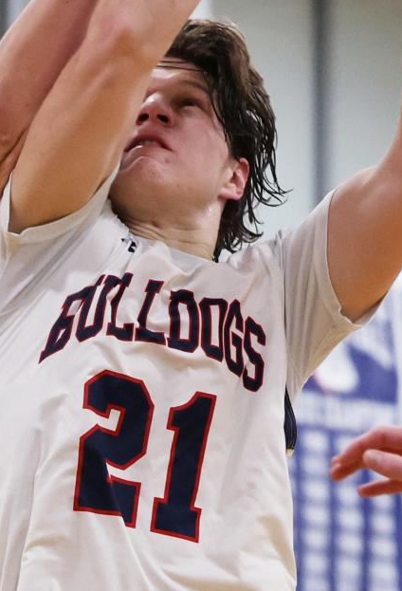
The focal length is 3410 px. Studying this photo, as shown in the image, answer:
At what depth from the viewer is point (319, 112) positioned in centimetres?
2469

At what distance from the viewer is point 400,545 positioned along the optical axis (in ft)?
76.6

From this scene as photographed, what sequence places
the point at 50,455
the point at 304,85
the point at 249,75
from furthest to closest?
the point at 304,85 > the point at 249,75 > the point at 50,455

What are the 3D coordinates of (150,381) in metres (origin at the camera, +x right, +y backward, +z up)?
(-0.08, -5.59, -0.14)

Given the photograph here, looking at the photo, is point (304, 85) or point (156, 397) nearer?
point (156, 397)

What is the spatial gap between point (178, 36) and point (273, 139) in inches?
15.9

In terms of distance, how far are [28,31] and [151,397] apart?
0.77 m

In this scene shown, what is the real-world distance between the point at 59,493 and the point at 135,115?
75 cm

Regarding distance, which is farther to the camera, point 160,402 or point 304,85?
point 304,85

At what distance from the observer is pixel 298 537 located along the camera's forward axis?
2246 centimetres

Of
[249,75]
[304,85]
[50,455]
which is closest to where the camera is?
[50,455]

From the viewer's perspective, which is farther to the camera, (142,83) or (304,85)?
(304,85)

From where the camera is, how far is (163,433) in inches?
218

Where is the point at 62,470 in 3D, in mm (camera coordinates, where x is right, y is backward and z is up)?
(-221, -5408, -279)

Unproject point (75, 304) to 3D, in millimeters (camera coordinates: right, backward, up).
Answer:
(-212, -5741, -14)

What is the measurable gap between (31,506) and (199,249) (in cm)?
101

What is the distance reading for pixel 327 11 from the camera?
25.1m

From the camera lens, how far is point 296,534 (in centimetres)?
2258

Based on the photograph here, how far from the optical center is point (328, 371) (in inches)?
914

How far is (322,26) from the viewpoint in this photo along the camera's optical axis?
2499cm

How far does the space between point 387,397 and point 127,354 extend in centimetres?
1813

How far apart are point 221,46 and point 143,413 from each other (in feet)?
4.18

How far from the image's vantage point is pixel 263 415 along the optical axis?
575cm
